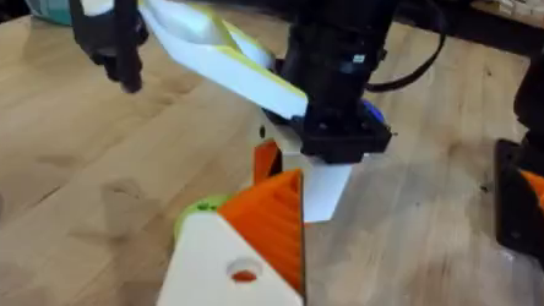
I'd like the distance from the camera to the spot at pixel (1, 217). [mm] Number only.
367
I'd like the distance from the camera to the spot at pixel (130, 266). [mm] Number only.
339
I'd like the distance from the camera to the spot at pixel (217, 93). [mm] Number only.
572
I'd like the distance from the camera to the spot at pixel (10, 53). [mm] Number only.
596
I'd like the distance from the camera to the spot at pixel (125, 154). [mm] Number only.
449
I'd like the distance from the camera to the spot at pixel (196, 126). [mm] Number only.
505
